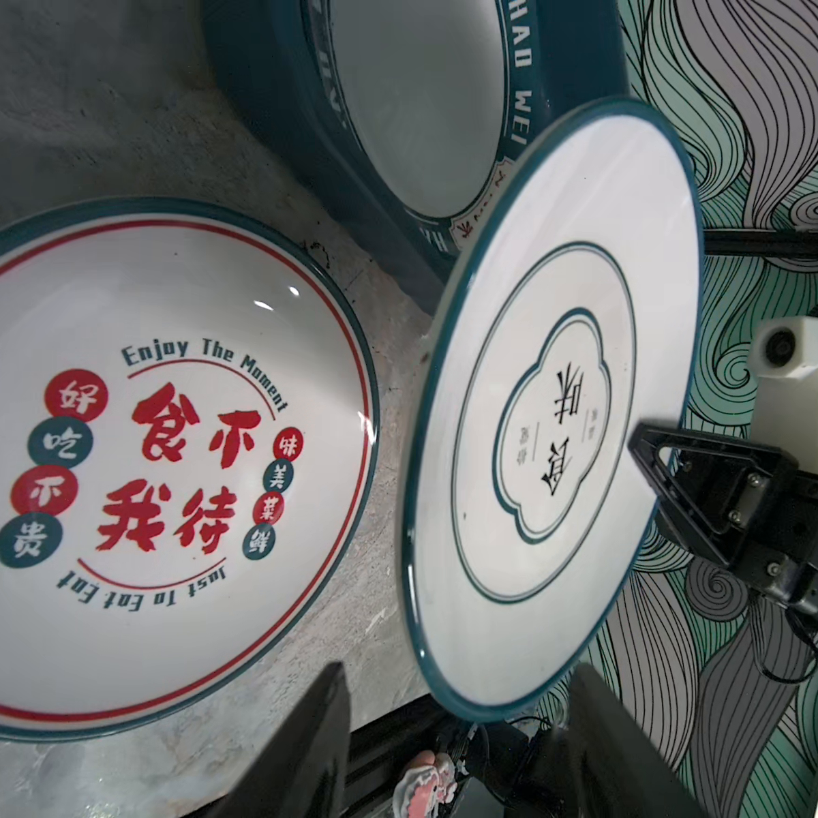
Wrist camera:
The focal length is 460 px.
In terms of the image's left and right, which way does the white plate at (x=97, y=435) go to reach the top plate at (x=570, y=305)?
right
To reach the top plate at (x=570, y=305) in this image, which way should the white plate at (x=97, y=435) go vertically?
up
